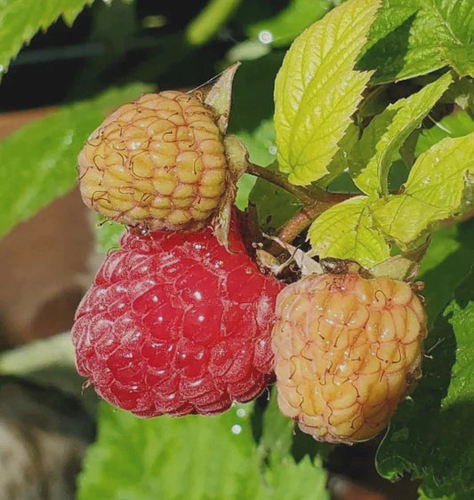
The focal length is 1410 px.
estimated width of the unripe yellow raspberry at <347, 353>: 17 mm
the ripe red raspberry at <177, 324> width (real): 22 mm
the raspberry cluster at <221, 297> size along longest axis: 41 mm
